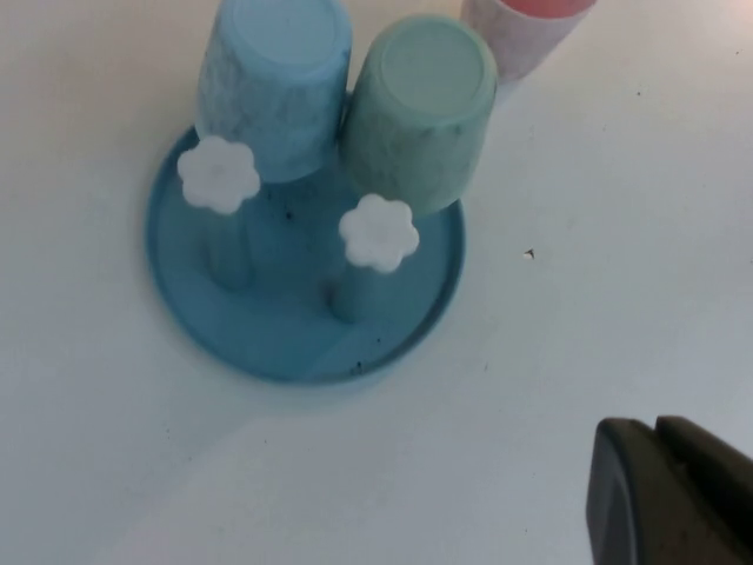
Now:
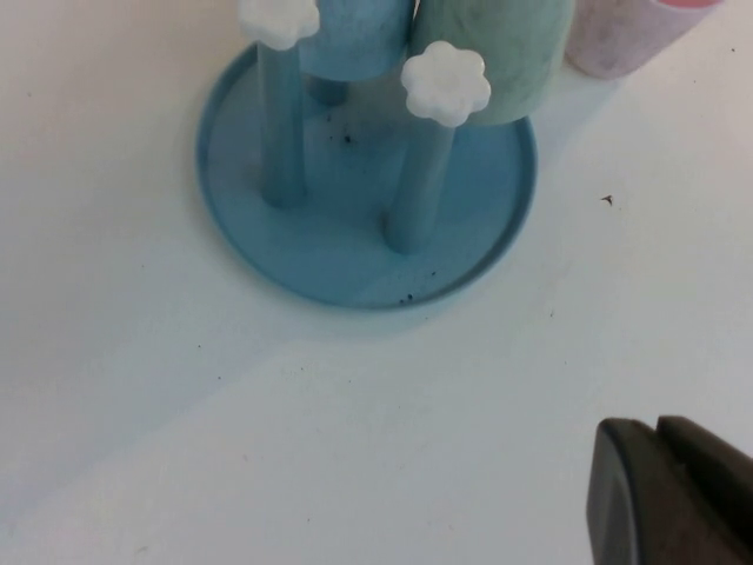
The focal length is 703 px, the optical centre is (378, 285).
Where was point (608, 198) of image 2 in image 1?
[530, 251]
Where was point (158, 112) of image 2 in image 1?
[103, 203]
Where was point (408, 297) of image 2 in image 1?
[358, 365]
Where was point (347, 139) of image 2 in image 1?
[288, 215]
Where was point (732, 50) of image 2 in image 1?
[635, 93]
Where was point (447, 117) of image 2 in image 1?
[382, 265]
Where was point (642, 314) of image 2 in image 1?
[564, 358]
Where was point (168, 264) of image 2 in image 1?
[132, 355]
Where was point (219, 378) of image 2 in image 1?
[192, 459]
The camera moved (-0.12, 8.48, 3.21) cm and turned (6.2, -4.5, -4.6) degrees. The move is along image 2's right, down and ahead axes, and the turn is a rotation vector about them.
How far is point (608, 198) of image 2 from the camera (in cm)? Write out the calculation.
In image 1: (530, 251)
Lens distortion: small
Without the rotation = (530, 251) rotated by (-6.2, 4.5, 4.6) degrees = (588, 342)
Disparity in y = 342 − 198 = 144 px
Pixels from centre = 342 − 285 = 57 px
Depth = (focal length × move down − pixels from centre × move ahead) ÷ disparity = (703 × 8.48 − 57 × 3.21) ÷ 144 = (5961.44 − 182.97) ÷ 144 = 5778.47 ÷ 144 = 40.1 cm
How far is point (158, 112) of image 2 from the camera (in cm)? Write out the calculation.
In image 1: (103, 203)
Lens distortion: small
Without the rotation = (103, 203) rotated by (-6.2, 4.5, 4.6) degrees = (171, 262)
Disparity in y = 262 − 112 = 150 px
Pixels from centre = 262 − 285 = -23 px
Depth = (focal length × move down − pixels from centre × move ahead) ÷ disparity = (703 × 8.48 − (-23) × 3.21) ÷ 150 = (5961.44 − (-73.83)) ÷ 150 = 6035.27 ÷ 150 = 40.2 cm
